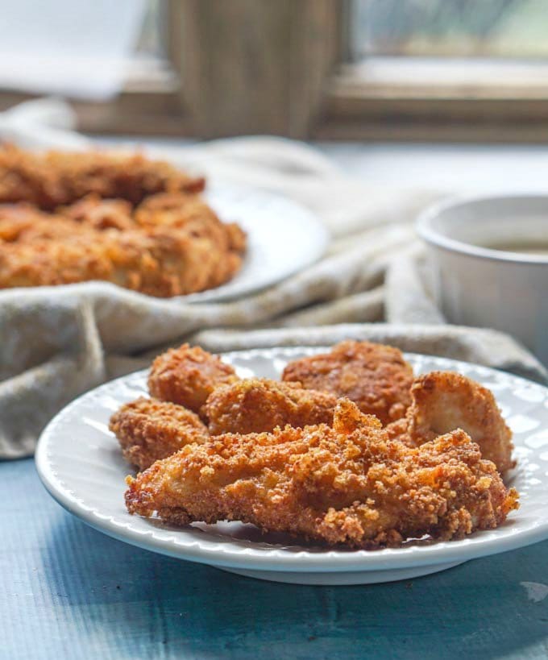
distance from pixel (343, 437) to the stack of fried chicken near (320, 447) is roughly 9 millimetres
distance from the breaded chicken nugget near (329, 483) to pixel (156, 396) is roughly 119 millimetres
distance from pixel (55, 479) to pixel (534, 418) is roughly 186 millimetres
Measured from the camera, the stack of fried chicken near (320, 447) is 547 millimetres away.
